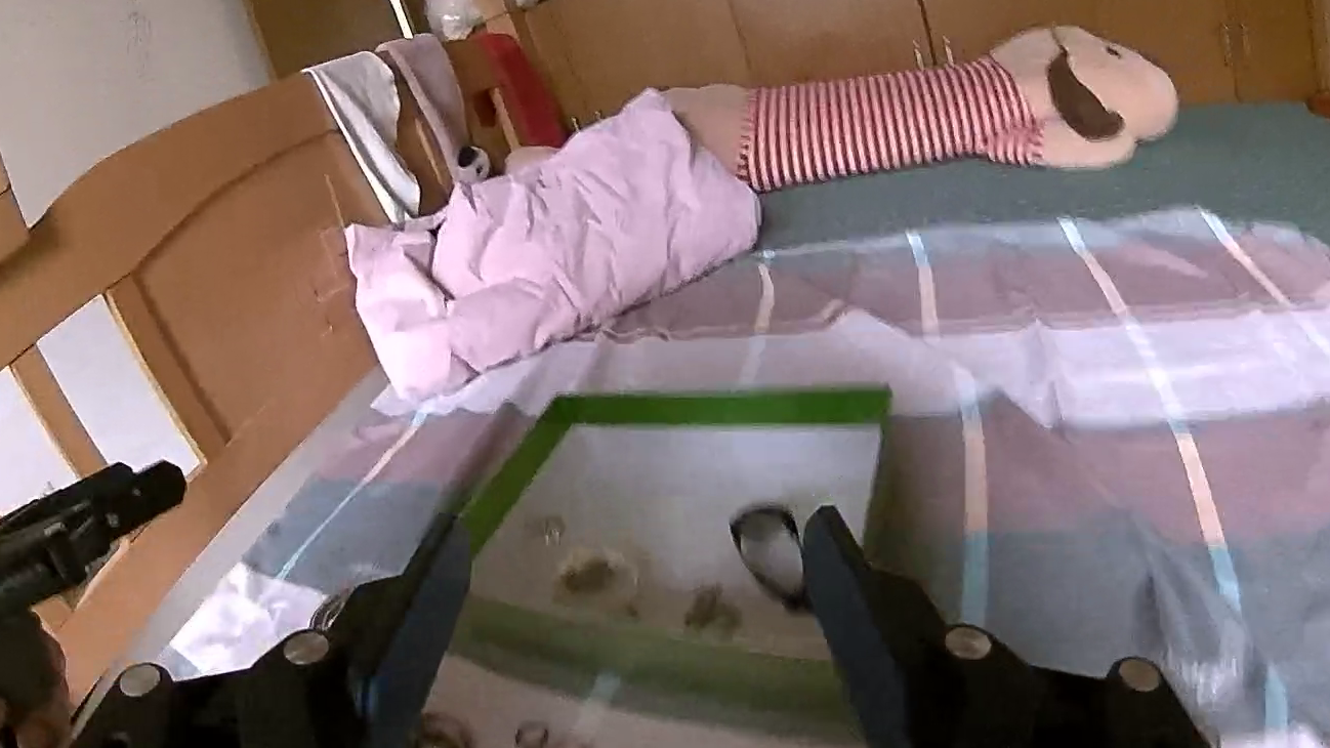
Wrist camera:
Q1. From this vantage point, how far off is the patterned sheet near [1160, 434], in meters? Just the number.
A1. 0.343

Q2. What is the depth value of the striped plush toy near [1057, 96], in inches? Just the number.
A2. 30.7

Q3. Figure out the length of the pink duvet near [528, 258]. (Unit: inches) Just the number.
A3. 20.6

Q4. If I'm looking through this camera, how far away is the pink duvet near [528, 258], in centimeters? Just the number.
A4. 77.8

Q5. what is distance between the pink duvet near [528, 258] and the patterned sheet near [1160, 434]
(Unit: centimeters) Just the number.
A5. 70.3

